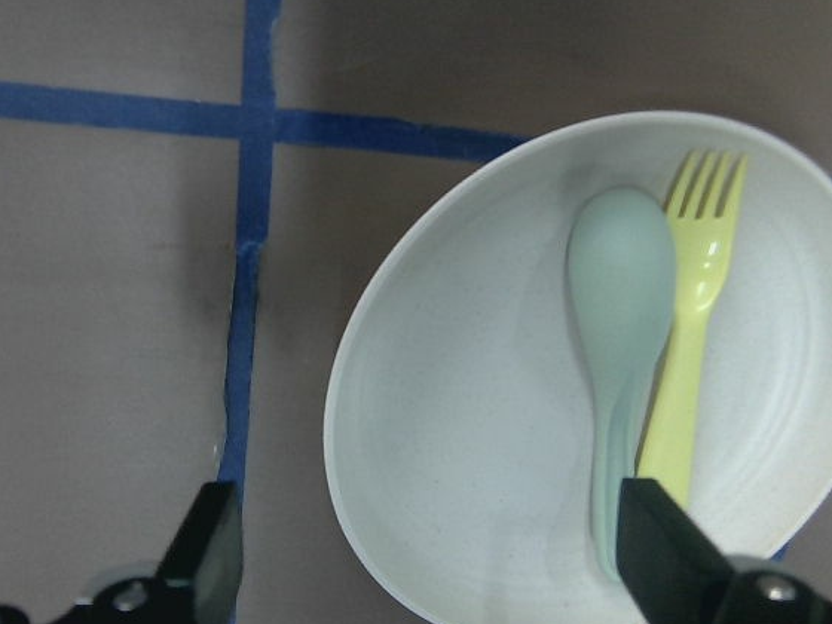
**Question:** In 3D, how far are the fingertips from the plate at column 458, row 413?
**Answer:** 95 millimeters

